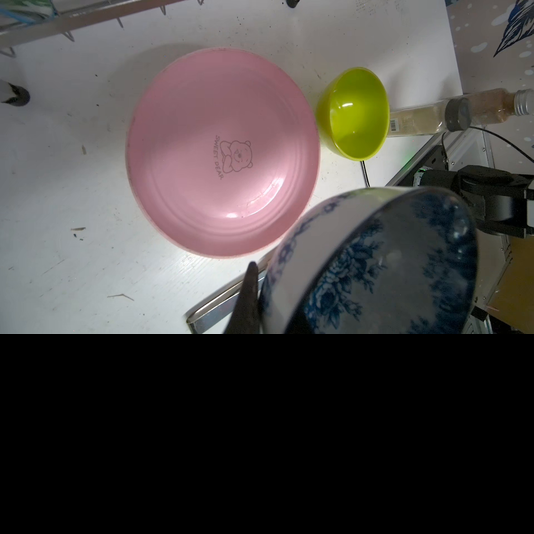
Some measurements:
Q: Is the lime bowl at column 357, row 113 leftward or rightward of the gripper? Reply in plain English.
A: Relative to the gripper, the lime bowl at column 357, row 113 is on the right.
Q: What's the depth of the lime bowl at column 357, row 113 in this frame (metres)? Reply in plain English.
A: The camera is separated from the lime bowl at column 357, row 113 by 0.287 meters.
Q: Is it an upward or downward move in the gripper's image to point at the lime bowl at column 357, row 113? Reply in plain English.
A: In the camera picture, the vertical way to aim at the lime bowl at column 357, row 113 is up.
